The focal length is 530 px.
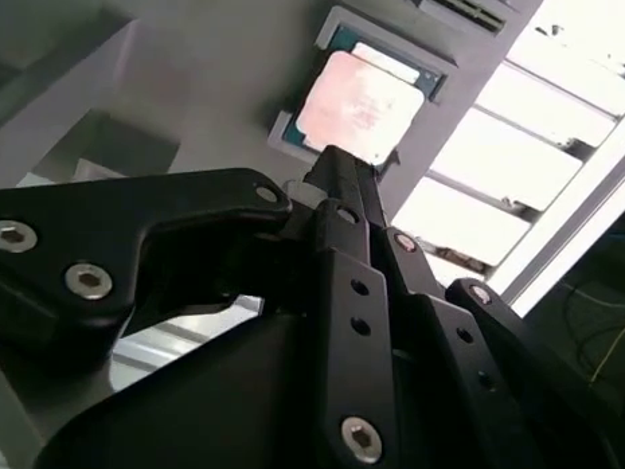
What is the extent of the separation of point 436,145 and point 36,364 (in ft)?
0.669

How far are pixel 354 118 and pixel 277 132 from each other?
0.033m

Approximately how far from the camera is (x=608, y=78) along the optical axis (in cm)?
23.0

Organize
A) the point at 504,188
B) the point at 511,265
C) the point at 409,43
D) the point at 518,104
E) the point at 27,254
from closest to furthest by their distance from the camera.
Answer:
the point at 27,254 → the point at 409,43 → the point at 518,104 → the point at 504,188 → the point at 511,265

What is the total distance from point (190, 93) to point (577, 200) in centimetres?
19.4

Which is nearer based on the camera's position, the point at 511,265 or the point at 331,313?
the point at 331,313

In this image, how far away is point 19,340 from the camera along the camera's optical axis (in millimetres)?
68

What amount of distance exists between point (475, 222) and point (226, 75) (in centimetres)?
14.4

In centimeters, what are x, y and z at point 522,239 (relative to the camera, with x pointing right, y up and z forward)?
(11.0, -0.3, 28.0)

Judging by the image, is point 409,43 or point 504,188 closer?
point 409,43

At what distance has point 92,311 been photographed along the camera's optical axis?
0.067m

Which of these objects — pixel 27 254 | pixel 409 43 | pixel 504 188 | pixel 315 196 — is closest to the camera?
pixel 27 254

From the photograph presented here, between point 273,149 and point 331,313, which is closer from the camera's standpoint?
point 331,313

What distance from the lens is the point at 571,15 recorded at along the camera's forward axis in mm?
214

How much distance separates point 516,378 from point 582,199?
19.4 cm

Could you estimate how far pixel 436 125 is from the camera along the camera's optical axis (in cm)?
23.5

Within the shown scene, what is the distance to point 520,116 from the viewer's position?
240 mm

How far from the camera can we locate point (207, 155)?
24.5cm

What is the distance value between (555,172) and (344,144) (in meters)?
0.108

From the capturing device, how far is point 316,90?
21.1cm

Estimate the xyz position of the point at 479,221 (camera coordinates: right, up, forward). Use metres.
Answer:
(0.085, 0.007, 0.273)

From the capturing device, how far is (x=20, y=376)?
2.62 inches

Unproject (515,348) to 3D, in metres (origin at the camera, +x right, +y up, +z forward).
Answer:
(0.039, -0.022, 0.105)
